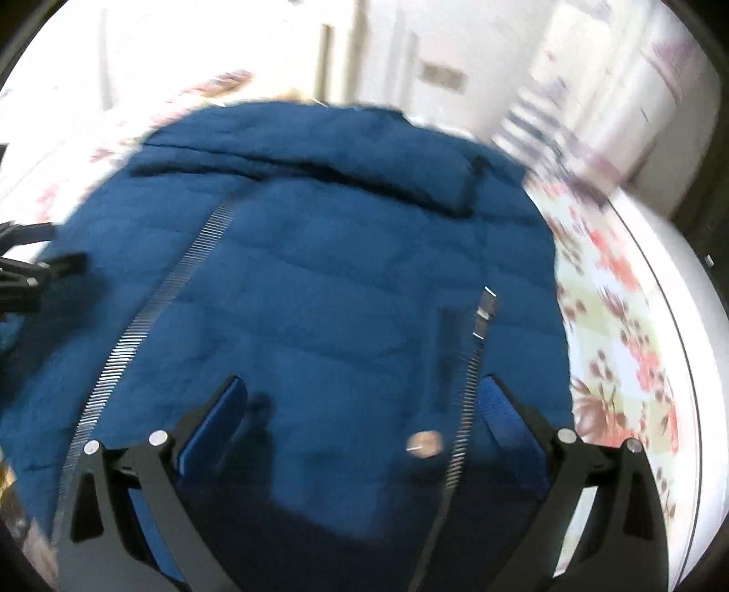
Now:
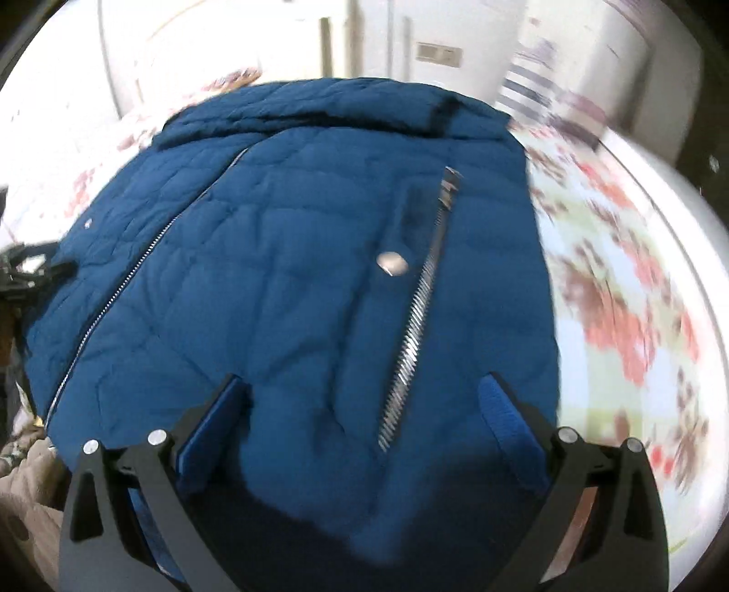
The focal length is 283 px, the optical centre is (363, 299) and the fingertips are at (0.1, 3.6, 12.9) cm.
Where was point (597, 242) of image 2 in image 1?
[609, 349]
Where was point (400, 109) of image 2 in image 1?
[426, 178]
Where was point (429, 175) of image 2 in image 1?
[461, 288]
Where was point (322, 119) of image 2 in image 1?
[324, 171]
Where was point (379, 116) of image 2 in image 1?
[399, 183]
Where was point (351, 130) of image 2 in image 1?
[361, 194]
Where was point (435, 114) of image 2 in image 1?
[464, 186]
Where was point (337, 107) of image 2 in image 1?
[348, 162]
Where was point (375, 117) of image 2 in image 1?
[394, 183]
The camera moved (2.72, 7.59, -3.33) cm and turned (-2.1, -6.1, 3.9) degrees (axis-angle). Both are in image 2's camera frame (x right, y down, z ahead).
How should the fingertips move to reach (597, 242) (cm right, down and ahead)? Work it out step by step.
Same point in image 1: (609, 349)
Lens distortion: too large to triangulate
Depth ≈ 19.1 cm
Right of the camera ≈ 21.6 cm
Down from the camera ≈ -5.3 cm
From the fingertips = (right, down, depth) - fingertips = (21.6, -5.3, 19.1) - (0.1, 3.6, 12.9) = (21.5, -8.9, 6.2) cm
Between the fingers? no
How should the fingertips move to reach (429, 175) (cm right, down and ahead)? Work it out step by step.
Same point in image 1: (461, 288)
Lens distortion: too large to triangulate
Depth ≈ 19.4 cm
Right of the camera ≈ 4.9 cm
Down from the camera ≈ -9.3 cm
From the fingertips = (right, down, depth) - fingertips = (4.9, -9.3, 19.4) - (0.1, 3.6, 12.9) = (4.8, -12.9, 6.5) cm
Between the fingers? no
